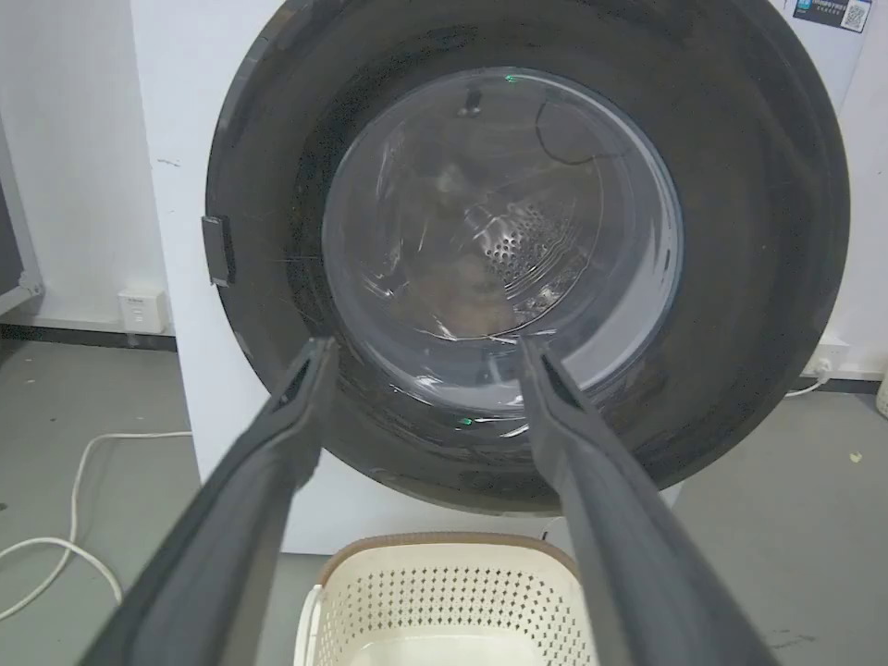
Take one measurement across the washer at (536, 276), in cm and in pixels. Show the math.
Physical size ≈ 56.2 cm
Edges: (168, 276), (840, 276)
Size in the image = 840 − 168 = 672 px
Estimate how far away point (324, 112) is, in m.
0.367
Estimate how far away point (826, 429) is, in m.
1.034
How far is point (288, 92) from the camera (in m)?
0.350
